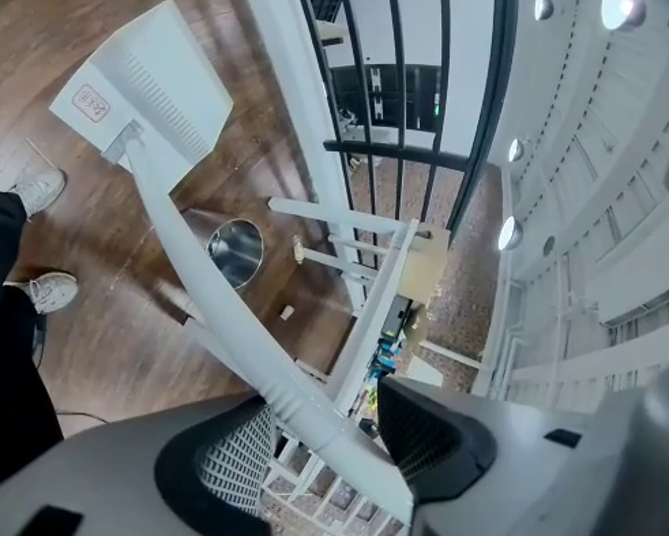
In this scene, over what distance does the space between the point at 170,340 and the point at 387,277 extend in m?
1.112

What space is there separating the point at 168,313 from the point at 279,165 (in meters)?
1.018

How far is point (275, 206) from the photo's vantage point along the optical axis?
1.161 metres

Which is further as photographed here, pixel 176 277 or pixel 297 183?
pixel 297 183

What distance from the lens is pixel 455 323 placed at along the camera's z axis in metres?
3.200

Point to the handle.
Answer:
(200,266)

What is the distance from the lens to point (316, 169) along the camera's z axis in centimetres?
136.7

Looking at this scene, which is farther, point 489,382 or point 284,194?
point 489,382

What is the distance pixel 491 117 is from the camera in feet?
2.073

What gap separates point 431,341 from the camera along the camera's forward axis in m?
3.178

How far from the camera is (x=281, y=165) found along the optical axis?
115.9cm

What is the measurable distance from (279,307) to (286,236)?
0.592 meters

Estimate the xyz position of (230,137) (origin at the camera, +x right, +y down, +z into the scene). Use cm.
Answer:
(-48.1, -62.2, 82.0)

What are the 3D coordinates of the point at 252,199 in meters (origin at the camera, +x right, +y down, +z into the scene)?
(-0.454, -0.385, 1.078)

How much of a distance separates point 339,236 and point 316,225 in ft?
1.121

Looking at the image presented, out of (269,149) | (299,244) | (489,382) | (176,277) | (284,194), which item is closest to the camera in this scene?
(176,277)

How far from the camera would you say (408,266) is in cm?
79.6

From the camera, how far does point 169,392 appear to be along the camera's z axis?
0.903 m
